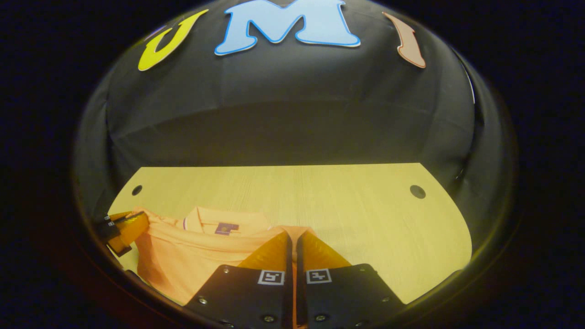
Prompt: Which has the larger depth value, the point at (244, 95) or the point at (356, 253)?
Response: point at (244, 95)

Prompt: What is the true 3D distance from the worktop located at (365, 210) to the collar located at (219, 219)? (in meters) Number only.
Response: 0.271

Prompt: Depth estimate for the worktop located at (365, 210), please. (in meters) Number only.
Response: 0.246

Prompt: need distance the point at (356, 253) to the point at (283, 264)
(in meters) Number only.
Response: 0.160

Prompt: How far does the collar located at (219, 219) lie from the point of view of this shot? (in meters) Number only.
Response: 0.221

